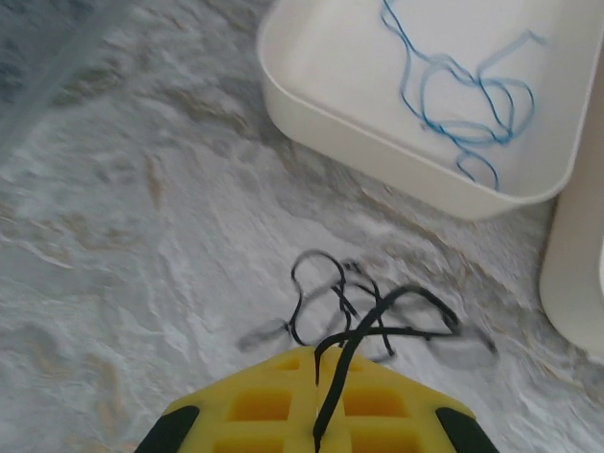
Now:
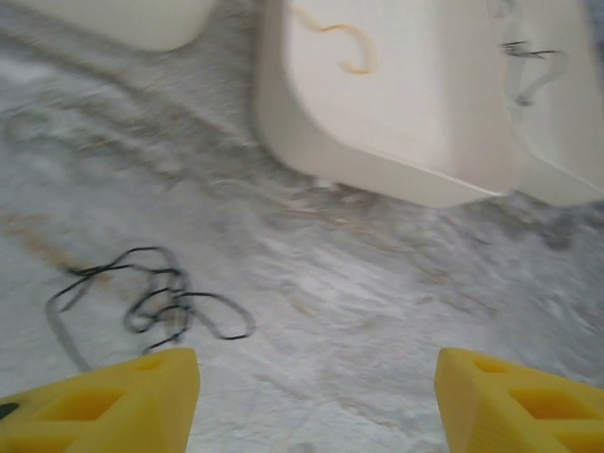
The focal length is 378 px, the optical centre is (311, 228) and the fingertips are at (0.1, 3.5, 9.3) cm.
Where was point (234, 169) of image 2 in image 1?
[511, 327]
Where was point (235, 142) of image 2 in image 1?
[518, 300]
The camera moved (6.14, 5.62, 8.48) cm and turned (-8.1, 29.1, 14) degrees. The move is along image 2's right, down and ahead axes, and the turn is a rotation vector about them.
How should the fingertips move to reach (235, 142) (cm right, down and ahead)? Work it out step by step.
Same point in image 1: (518, 300)
Lens distortion: small
With the camera's turn undone = (518, 300) rotated by (8.1, -29.1, -14) degrees = (312, 216)
Parallax in x = 312 - 235 = 77 px
Pixels from centre = 312 - 311 = 1 px
Depth = (focal length × move right - pixels from centre × move ahead) / parallax = (378 × 6.14 - 1 × 8.48) / 77 = (2320.92 - 8.48) / 77 = 2312.44 / 77 = 30.0 cm
Right of the camera = (x - centre x) × depth / focal length = (235 - 311) × 30.0 / 378 = -6.0 cm
Down from the camera = (y - centre y) × depth / focal length = (142 - 228) × 30.0 / 378 = -6.8 cm
Offset = (right, down, depth) - fingertips = (-6.0, -6.8, 30.0) - (0.1, 3.5, 9.3) = (-6.1, -10.3, 20.7) cm
Would closing now pinch that exact spot? no
